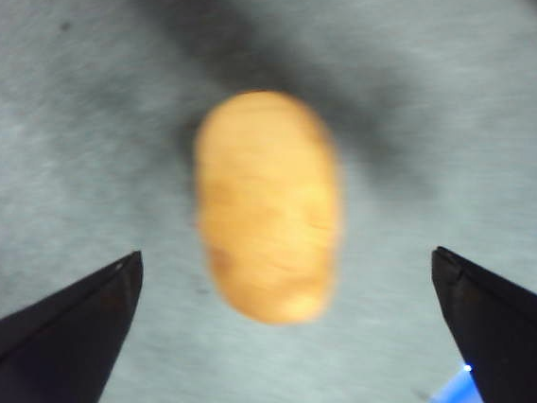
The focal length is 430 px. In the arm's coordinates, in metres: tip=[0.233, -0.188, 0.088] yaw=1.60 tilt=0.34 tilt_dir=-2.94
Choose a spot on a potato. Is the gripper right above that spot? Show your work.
Potato: pixel (268, 205)
Where the gripper would land: (292, 249)
Error right in the picture ≈ -0.009 m
Error up in the picture ≈ 0.016 m
Picture right, in the arm's axes = (cos(yaw), sin(yaw)) = (cos(1.60), sin(1.60)) = (-0.029, 1.000)
Picture up, in the arm's axes = (-sin(yaw), cos(yaw)) = (-1.000, -0.029)
Move = error right × picture right + error up × picture up = -0.009 × (-0.029, 1.000) + 0.016 × (-1.000, -0.029) = (-0.016, -0.009) m
New position = tip + move = (0.233, -0.188) + (-0.016, -0.009) = (0.217, -0.197) m
Length of the move = √((-0.016)² + (-0.009)²) = 0.018 m
Lined up (within 0.02 m)? 0.018 < 0.02, so yes
